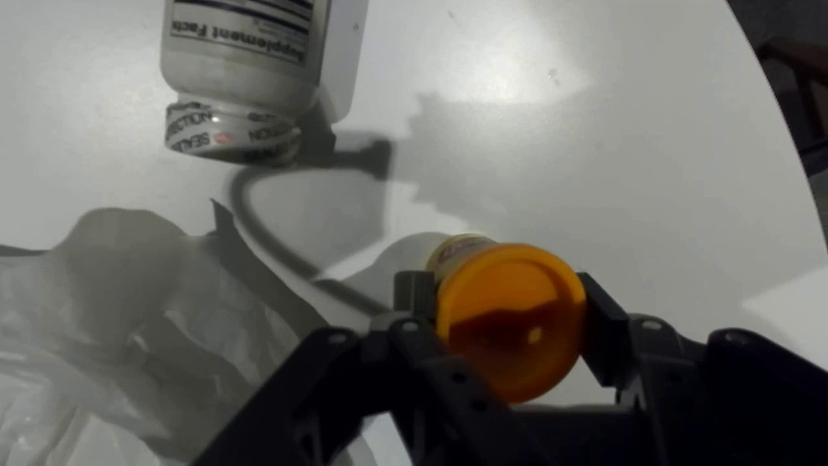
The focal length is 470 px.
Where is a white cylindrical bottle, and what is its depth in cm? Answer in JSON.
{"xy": [242, 46], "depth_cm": 13.2}
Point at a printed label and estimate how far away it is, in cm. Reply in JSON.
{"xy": [260, 26], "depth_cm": 13.2}
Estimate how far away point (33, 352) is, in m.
0.122
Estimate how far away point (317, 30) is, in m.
0.145
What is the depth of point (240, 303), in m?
0.168
